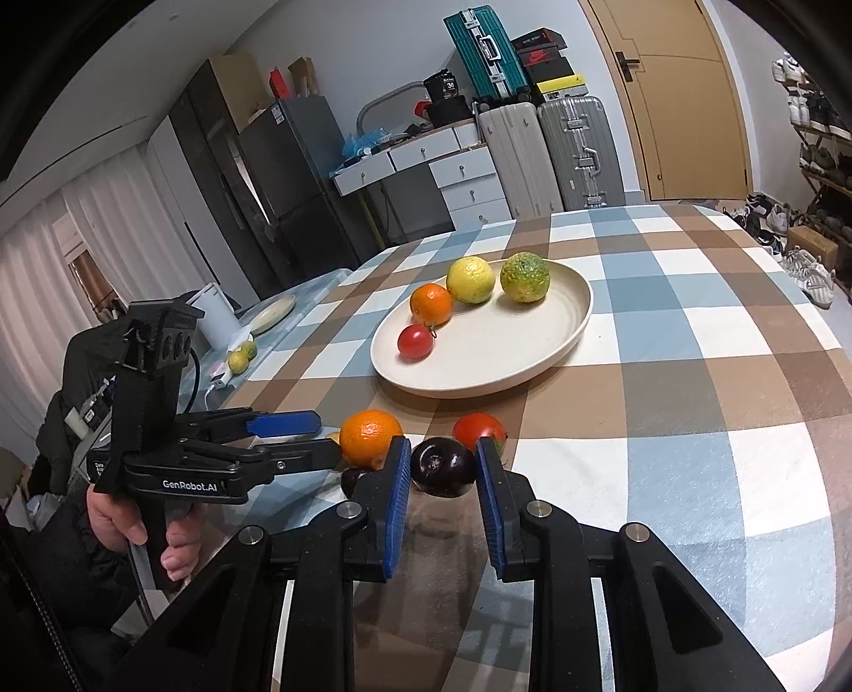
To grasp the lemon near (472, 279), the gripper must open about 4.7 centimeters.
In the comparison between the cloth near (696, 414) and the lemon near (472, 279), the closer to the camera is the cloth.
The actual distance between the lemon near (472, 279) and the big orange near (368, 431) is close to 18.4 centimeters.
